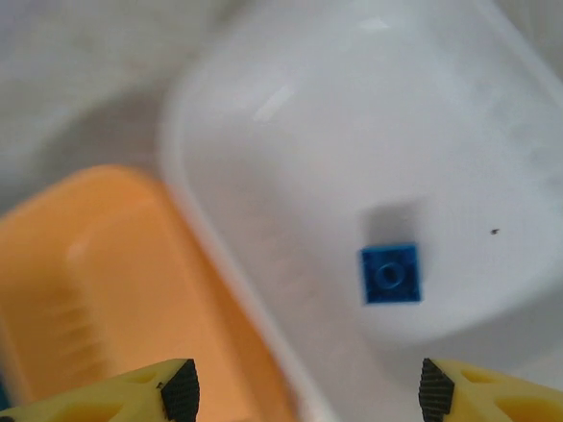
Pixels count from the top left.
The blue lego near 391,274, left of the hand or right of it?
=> right
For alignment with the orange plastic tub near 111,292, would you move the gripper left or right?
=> left
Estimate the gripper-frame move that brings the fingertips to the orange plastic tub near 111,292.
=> left by 15.6 centimetres, down by 9.9 centimetres, forward by 18.1 centimetres
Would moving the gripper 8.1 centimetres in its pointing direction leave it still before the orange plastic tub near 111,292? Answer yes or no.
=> yes
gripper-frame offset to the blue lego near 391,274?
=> right by 4.6 centimetres, down by 3.8 centimetres, forward by 11.0 centimetres
